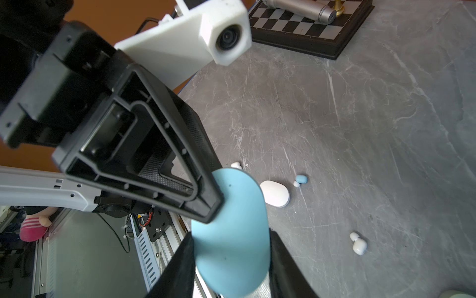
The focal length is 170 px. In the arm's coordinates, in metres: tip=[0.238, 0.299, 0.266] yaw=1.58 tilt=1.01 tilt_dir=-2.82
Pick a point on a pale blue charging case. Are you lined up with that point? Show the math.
Pale blue charging case: at (231, 232)
Spot straight below the gripper: (233, 240)
Offset right in the picture ~ 0.007 m
Offset up in the picture ~ 0.004 m
Picture right, in the arm's axes = (cos(yaw), sin(yaw)) = (cos(1.58), sin(1.58)) = (-0.009, 1.000)
Picture up, in the arm's axes = (-sin(yaw), cos(yaw)) = (-1.000, -0.009)
Move = offset right * picture right + offset up * picture up = 0.007 * (-0.009, 1.000) + 0.004 * (-1.000, -0.009) = (-0.004, 0.007) m
New position = tip + move = (0.238, 0.299) + (-0.004, 0.007) = (0.234, 0.306) m
Distance to move = sqrt((-0.004)**2 + 0.007**2) = 0.008 m
Lined up (within 0.02 m)? 0.008 < 0.02, so yes
